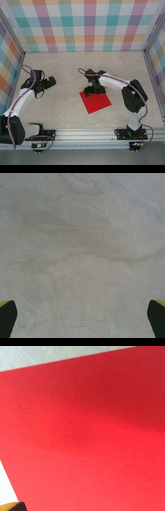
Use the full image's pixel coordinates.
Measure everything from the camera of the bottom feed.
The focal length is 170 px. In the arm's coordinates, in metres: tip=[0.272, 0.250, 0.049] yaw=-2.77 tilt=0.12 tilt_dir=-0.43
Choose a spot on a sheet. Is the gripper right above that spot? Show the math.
Sheet: pixel (115, 451)
Going straight down, the gripper lands at: (110, 475)
Error right in the image ≈ 0.003 m
Error up in the image ≈ 0.020 m
Image right, in the arm's axes = (cos(yaw), sin(yaw)) = (cos(-2.77), sin(-2.77)) = (-0.932, -0.363)
Image up, in the arm's axes = (-sin(yaw), cos(yaw)) = (0.363, -0.932)
Move = error right * image right + error up * image up = 0.003 * (-0.932, -0.363) + 0.020 * (0.363, -0.932) = (0.004, -0.020) m
New position = tip + move = (0.272, 0.250) + (0.004, -0.020) = (0.276, 0.230) m
Length of the move = sqrt(0.004^2 + (-0.020)^2) = 0.02040 m
Lined up (within 0.02 m)? 0.02040 >= 0.02, so no
